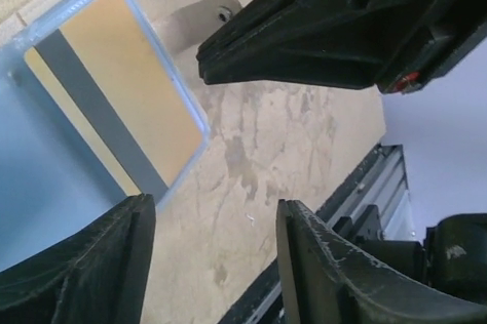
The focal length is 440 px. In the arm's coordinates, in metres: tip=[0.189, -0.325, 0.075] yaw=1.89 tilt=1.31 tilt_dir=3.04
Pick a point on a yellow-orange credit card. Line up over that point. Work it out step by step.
Yellow-orange credit card: at (119, 85)
Where the gripper would land: (81, 213)
Offset right in the image ≈ -0.003 m
Offset up in the image ≈ 0.052 m
Image right, in the arm's axes = (cos(yaw), sin(yaw)) = (cos(1.89), sin(1.89)) = (-0.314, 0.949)
Image up, in the arm's axes = (-sin(yaw), cos(yaw)) = (-0.949, -0.314)
Move = offset right × image right + offset up × image up = -0.003 × (-0.314, 0.949) + 0.052 × (-0.949, -0.314) = (-0.048, -0.019) m
Target = tip + move = (0.189, -0.325) + (-0.048, -0.019) = (0.141, -0.344) m
Distance to move = √((-0.048)² + (-0.019)²) = 0.052 m
Lined up to begin with (within 0.02 m)? 0.052 ≥ 0.02, so no
